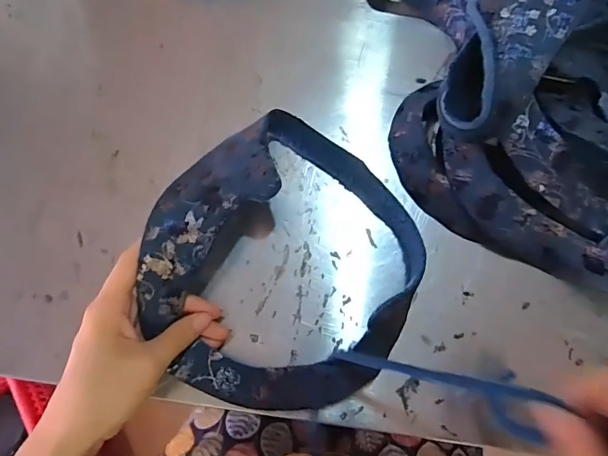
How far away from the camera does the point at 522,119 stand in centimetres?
33.1

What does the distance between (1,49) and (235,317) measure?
1.105ft

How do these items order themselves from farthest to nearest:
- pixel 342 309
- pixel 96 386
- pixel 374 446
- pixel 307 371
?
pixel 374 446
pixel 342 309
pixel 307 371
pixel 96 386

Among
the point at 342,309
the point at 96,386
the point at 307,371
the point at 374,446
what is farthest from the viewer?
the point at 374,446

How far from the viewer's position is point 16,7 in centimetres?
43.2

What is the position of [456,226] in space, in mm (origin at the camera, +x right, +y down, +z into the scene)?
(123, -1, 362)

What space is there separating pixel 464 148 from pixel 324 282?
15.3 cm

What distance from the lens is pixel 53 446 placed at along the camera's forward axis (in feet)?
0.868

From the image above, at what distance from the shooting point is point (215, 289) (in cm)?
36.0

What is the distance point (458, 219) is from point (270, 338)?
0.577ft

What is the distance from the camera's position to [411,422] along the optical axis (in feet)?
1.083

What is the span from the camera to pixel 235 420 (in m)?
0.473

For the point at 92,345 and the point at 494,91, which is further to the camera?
the point at 494,91

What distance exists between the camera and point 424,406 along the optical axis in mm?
333

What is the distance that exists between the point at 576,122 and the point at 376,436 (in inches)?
14.32

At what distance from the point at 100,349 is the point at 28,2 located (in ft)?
1.175

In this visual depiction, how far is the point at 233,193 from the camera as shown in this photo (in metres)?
0.326

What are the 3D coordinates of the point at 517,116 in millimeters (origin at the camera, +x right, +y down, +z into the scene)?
(157, -82, 330)

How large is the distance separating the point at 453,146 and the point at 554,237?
0.337ft

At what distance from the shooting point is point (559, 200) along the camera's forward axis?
327mm

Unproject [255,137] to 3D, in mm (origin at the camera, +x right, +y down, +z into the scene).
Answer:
(-38, -70, 349)

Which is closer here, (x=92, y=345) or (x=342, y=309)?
(x=92, y=345)
